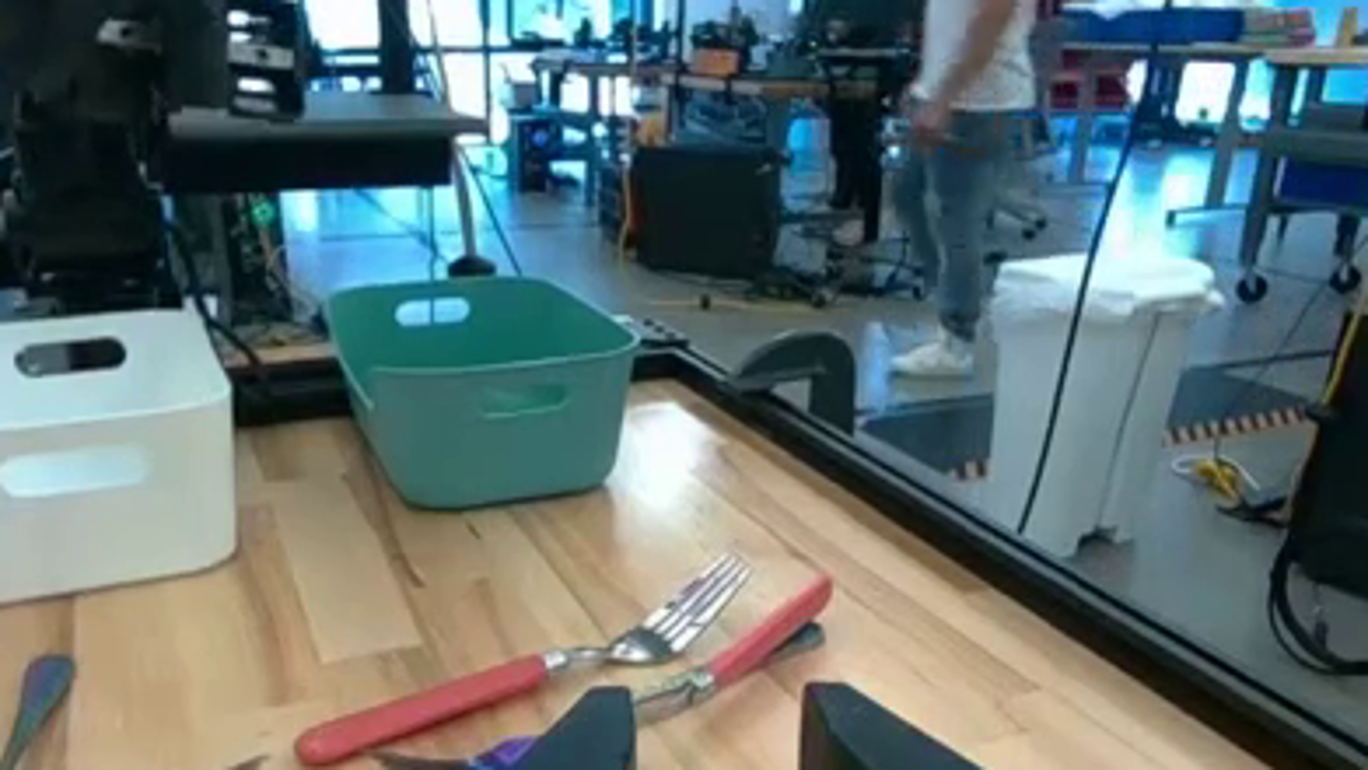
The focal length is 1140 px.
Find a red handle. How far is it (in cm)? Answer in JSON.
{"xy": [369, 729], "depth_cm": 39.8}
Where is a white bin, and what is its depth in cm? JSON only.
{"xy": [64, 470], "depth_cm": 47.6}
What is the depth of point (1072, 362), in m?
2.266
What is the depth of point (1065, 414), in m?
2.330
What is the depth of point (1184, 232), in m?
4.844
